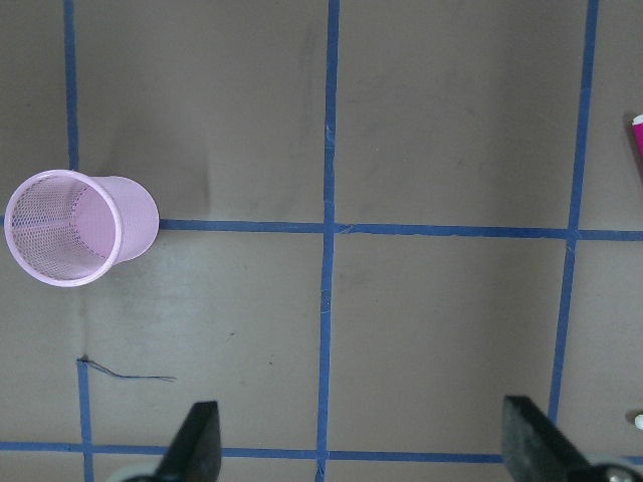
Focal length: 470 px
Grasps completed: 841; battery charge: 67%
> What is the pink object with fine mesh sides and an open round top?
A mesh cup or pen holder
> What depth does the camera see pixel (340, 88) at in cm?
About 43.6 centimetres.
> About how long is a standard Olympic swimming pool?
50 metres
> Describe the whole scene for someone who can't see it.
The camera looks down on a grey-brown surface divided into a grid by blue lines. A pink mesh container sits on the left, and a magenta item with a white end is cut off by the right edge. Two dark gripper fingers show at the bottom, and a small white object lies near the lower right.
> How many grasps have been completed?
841 grasps
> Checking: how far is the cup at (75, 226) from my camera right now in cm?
About 44.9 centimetres.
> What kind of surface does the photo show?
It is a plain grey-brown flat surface marked with a grid of blue tape lines.
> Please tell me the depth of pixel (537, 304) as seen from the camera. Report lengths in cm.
About 46.6 centimetres.
